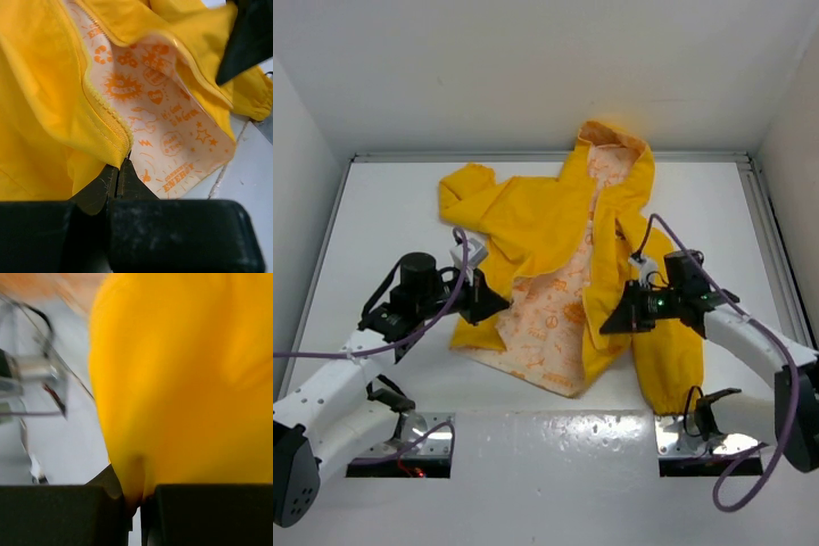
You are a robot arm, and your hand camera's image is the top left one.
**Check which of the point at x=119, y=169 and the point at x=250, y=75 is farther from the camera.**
the point at x=250, y=75

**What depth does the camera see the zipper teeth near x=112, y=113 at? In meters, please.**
about 0.133 m

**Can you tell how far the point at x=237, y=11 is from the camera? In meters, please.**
about 0.261 m

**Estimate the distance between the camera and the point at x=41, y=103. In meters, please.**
about 0.205 m

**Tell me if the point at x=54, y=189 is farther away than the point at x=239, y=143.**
no

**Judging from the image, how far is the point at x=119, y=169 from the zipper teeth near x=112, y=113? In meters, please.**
about 0.033 m

